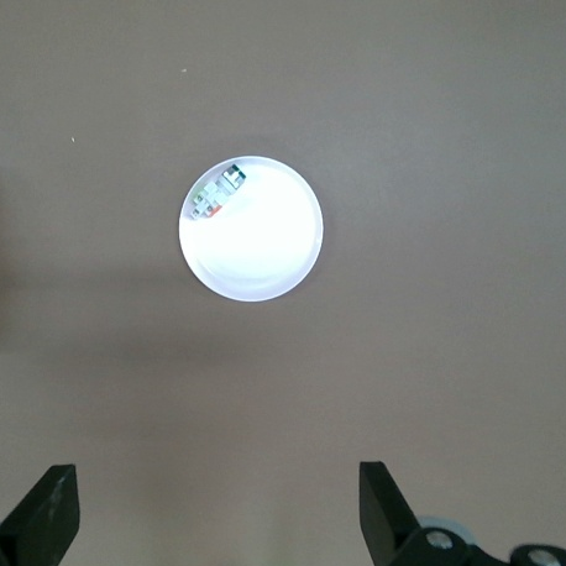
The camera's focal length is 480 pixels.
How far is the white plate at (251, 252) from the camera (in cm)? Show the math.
True size ~ 18.5 cm
Opposite edges: (219, 164), (283, 293)
Size in the image = sqrt((283 - 219)**2 + (293 - 164)**2) = 144 px
Depth = focal length * true size / size in the image = 480 * 18.5 / 144 = 61.7 cm
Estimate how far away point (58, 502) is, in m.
0.135
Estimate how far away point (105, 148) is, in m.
0.615
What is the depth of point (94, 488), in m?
0.700
